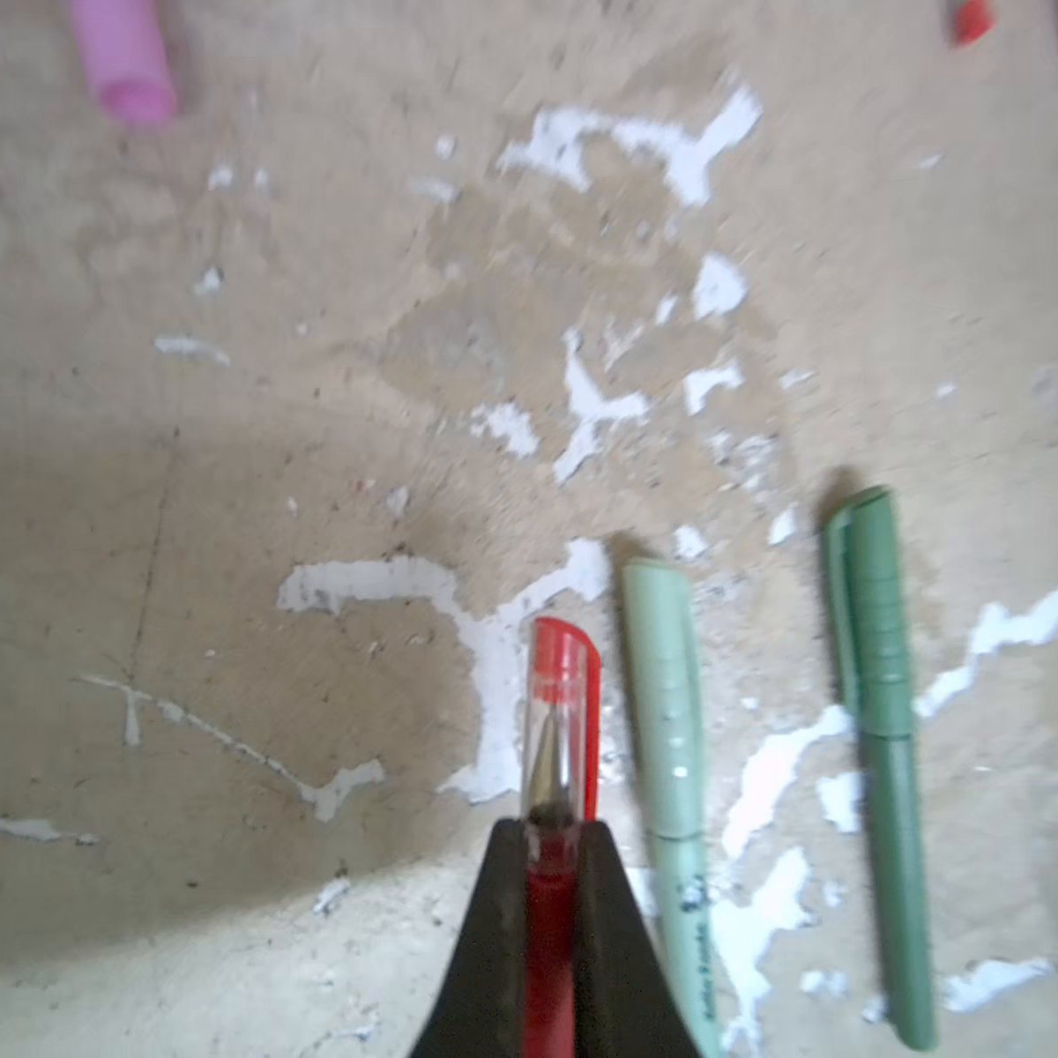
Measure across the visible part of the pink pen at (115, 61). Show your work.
True span: about 1.3 cm
Opposite edges: (84, 68), (164, 51)
Span in pixels = sqrt((164 - 84)^2 + (68 - 51)^2) = 82 px
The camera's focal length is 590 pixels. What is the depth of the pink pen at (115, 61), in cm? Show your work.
Distance = focal length * true span / span in pixels = 590 * 1.3 / 82 = 9.4 cm
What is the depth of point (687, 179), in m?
0.145
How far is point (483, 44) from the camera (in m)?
0.132
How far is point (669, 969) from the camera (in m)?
0.136
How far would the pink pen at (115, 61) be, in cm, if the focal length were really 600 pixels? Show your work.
Distance = focal length * true span / span in pixels = 600 * 1.3 / 82 = 9.5 cm
